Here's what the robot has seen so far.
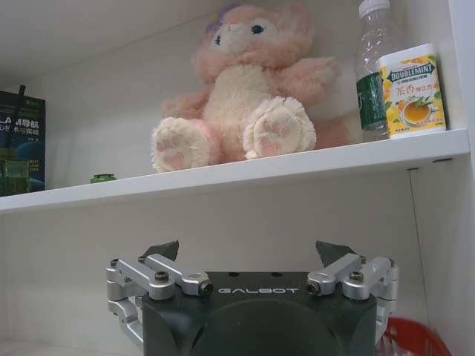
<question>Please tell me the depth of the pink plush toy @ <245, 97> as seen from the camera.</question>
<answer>around 37.4 cm</answer>
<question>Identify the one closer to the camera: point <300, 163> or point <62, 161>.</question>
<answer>point <300, 163></answer>
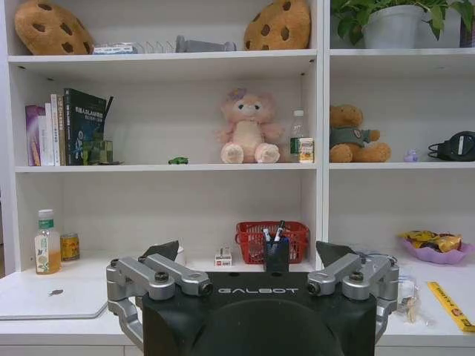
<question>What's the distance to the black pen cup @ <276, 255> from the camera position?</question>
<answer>around 89.6 cm</answer>
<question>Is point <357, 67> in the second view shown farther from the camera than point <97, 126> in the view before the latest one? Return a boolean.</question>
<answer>true</answer>
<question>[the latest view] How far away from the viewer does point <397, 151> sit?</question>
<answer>around 112.8 cm</answer>
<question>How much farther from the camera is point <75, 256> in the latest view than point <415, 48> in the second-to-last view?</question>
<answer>80.6 cm</answer>
